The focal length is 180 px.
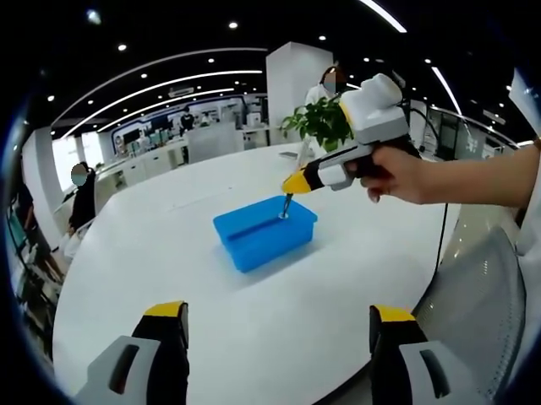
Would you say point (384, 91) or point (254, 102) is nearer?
point (384, 91)

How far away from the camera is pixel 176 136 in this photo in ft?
13.849

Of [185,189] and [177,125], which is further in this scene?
[177,125]

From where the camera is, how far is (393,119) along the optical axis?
0.137 m

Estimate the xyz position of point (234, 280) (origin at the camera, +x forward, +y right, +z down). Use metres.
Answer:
(0.276, -0.076, 0.103)

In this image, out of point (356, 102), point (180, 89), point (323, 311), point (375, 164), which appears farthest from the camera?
point (180, 89)

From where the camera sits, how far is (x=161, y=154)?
204.4 centimetres

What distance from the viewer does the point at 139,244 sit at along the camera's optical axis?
0.357m

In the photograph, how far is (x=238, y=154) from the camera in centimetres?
102.0

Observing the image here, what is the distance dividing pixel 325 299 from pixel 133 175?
2.918 metres

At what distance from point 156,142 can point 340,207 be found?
563.9 centimetres

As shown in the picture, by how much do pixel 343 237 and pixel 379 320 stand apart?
284 millimetres

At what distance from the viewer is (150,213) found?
48.9 centimetres

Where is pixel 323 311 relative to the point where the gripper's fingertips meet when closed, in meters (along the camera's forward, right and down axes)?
(0.106, 0.057, 0.073)

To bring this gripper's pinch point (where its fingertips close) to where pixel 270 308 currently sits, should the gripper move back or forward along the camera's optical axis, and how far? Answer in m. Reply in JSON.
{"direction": "forward", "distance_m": 0.116}

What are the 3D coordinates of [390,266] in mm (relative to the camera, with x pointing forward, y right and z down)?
(273, 202, 88)

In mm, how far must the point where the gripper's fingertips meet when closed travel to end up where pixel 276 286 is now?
157

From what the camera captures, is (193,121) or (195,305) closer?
(195,305)

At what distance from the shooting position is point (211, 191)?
0.581 m

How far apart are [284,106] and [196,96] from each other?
10.345ft

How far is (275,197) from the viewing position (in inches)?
15.65

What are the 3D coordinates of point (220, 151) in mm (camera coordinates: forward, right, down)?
(1576, -585, -651)

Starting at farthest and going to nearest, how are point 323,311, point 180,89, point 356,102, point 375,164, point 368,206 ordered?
point 180,89
point 368,206
point 323,311
point 375,164
point 356,102

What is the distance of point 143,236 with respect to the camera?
1.258 feet

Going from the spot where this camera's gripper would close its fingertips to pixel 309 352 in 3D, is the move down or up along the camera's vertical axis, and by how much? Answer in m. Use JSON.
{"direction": "down", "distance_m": 0.107}

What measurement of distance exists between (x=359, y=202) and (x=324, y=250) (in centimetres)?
22.4

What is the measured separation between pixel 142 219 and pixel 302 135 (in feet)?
2.384
